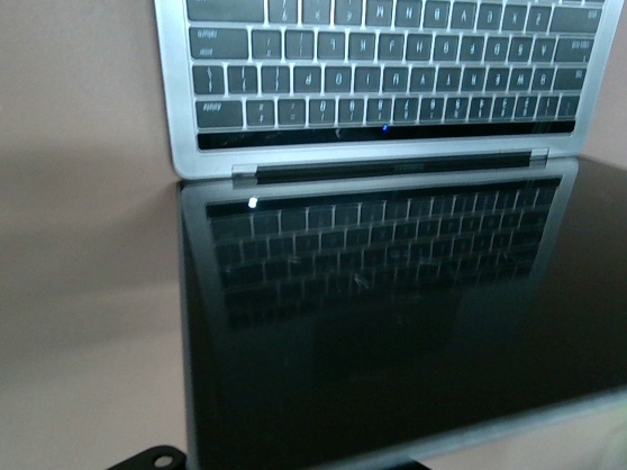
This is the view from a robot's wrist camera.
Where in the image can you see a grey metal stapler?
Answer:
I don't see the grey metal stapler anywhere in the frame.
Find the depth of the spot at (183,308). I need it in millimeters. Answer in a sentence.
Answer:
The camera sees the spot at (183,308) at a depth of 140 millimetres.
Would you say the screen at (394,309) or the spot at (83,211) is farther from the camera? Answer in a sentence.
Answer:
For the screen at (394,309) versus the spot at (83,211), the deeper object is the spot at (83,211).
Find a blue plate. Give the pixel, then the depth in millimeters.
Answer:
I can't find the blue plate in this picture.
